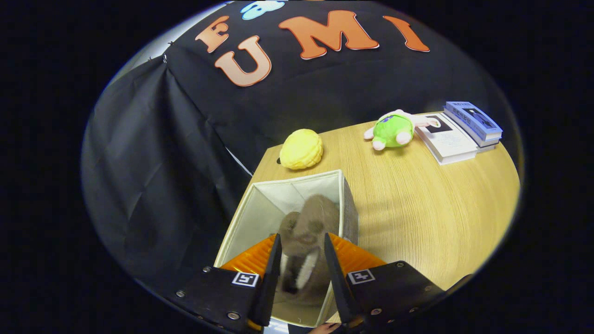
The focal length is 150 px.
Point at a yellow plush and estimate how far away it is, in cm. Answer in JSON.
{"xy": [301, 149], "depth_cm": 47.2}
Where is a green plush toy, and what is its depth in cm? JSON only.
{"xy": [393, 130], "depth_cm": 34.1}
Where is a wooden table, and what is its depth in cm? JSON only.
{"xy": [417, 208], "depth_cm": 26.1}
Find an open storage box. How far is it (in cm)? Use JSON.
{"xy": [260, 204], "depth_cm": 30.9}
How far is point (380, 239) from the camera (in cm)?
25.8
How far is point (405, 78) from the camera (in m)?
0.414
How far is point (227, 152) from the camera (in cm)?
90.3
